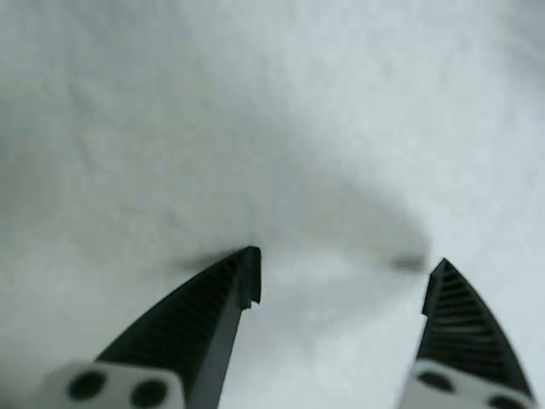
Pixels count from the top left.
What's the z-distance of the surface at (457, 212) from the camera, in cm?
12 cm

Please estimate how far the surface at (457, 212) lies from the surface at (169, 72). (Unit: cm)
9 cm

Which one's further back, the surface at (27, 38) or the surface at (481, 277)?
the surface at (481, 277)

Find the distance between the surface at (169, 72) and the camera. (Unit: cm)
11 cm

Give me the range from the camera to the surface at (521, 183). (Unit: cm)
12 cm

